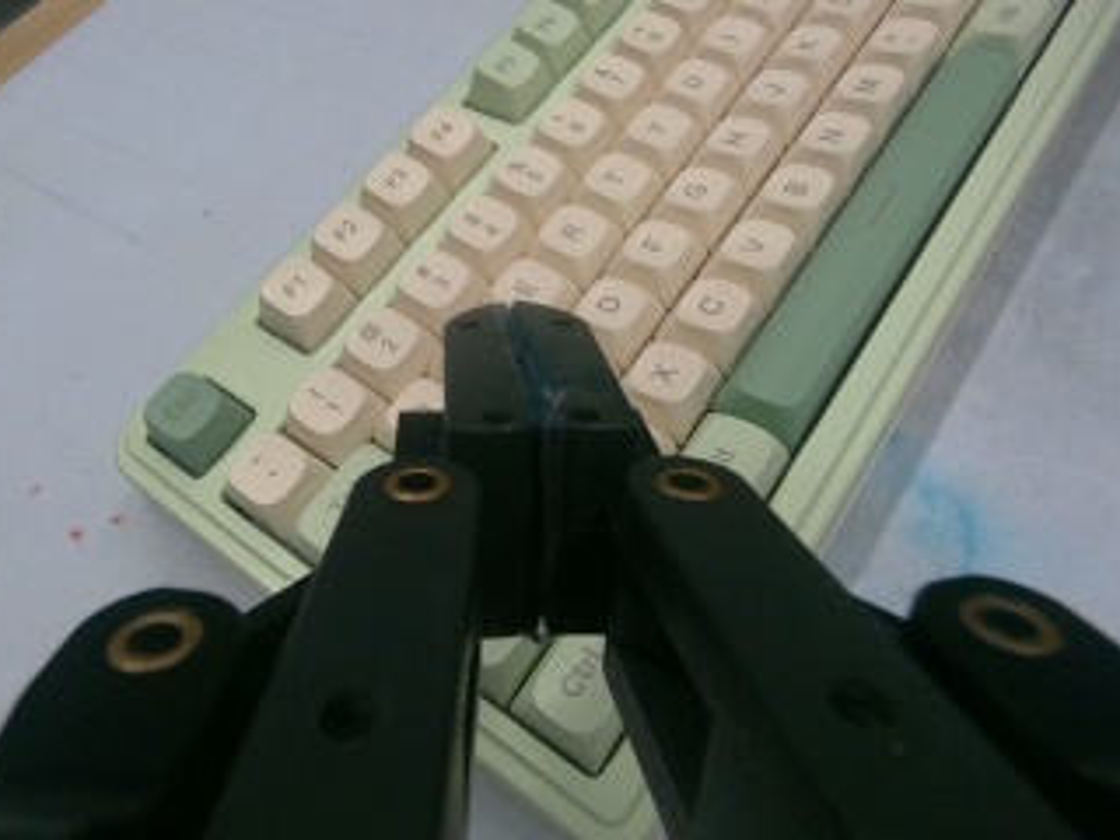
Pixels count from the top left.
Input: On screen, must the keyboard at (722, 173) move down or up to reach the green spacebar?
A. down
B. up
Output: A
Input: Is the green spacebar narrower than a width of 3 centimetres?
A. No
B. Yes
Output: B
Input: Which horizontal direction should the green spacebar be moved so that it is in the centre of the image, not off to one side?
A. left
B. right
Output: A
